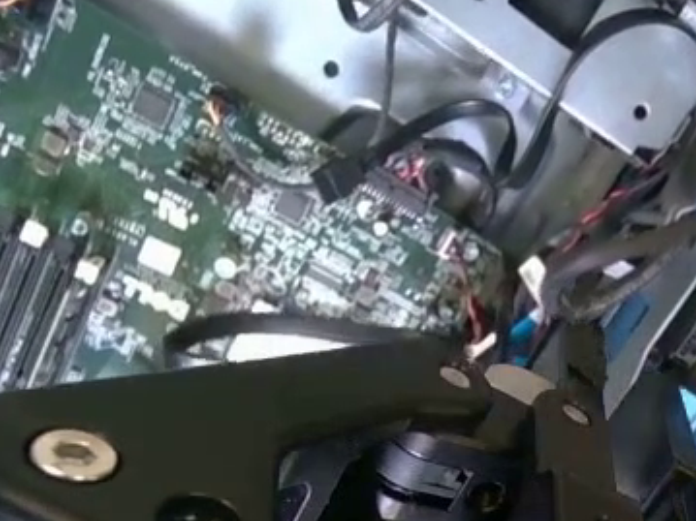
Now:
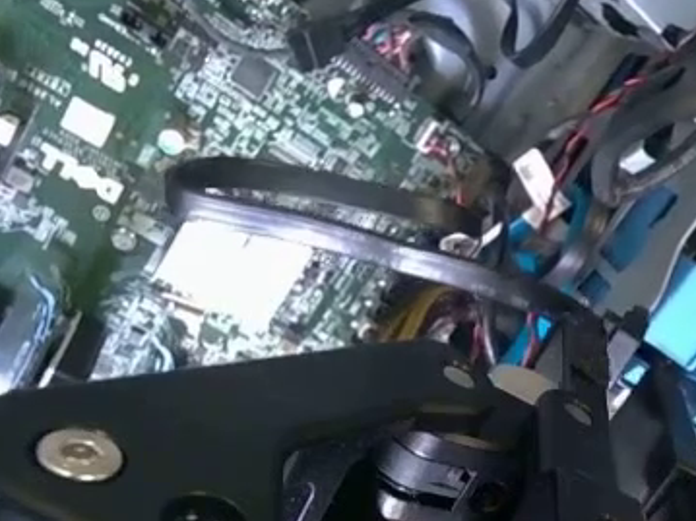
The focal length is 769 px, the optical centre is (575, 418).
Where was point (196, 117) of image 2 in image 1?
[247, 244]
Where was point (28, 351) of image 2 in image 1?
hidden
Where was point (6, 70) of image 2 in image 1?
[95, 221]
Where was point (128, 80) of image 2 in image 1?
[190, 219]
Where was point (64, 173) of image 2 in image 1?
[142, 299]
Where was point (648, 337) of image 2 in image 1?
hidden
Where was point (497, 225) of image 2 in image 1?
[498, 331]
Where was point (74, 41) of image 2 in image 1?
[147, 192]
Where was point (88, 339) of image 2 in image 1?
hidden
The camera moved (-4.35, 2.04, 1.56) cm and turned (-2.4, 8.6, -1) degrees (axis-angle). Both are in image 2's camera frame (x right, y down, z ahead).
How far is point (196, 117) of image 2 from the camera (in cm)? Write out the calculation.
Same point in image 1: (247, 244)
Lens distortion: small
Without the rotation = (247, 244) rotated by (2.4, -8.6, 1) degrees = (99, 187)
Parallax in x = 99 - 196 = -97 px
Pixels from centre = 99 - 575 = -476 px
Depth = (focal length * move right - pixels from centre * move ahead) / parallax = (769 * (-4.35) - (-476) * 1.56) / (-97) = (-3345.15 - (-742.56)) / (-97) = -2602.59 / (-97) = 26.8 cm
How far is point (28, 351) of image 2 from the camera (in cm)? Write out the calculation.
Same point in image 1: hidden, so can't triangulate
Depth ≈ 28.1 cm
